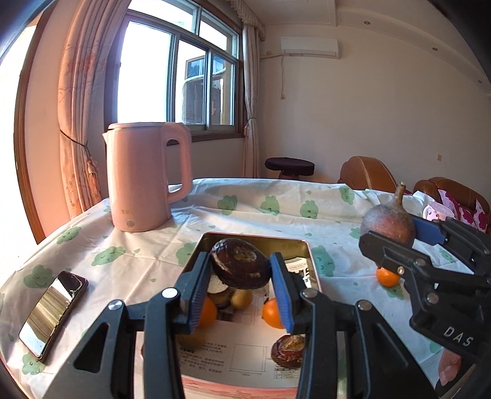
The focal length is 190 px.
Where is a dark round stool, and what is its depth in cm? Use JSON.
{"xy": [290, 168], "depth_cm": 197.5}
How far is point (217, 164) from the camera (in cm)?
191.1
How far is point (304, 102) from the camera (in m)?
2.10
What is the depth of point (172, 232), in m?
0.34
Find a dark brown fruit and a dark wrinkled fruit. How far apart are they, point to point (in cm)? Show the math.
Dark brown fruit: pixel (389, 219), depth ≈ 9.5 cm
Dark wrinkled fruit: pixel (242, 268), depth ≈ 10.7 cm
Gap across the image ≈ 10.1 cm
Depth gap = 10.7 − 9.5 = 1.2 cm
Total distance = √(gap across the image² + depth gap²) = √(10.1² + 1.2²) = 10.2 cm
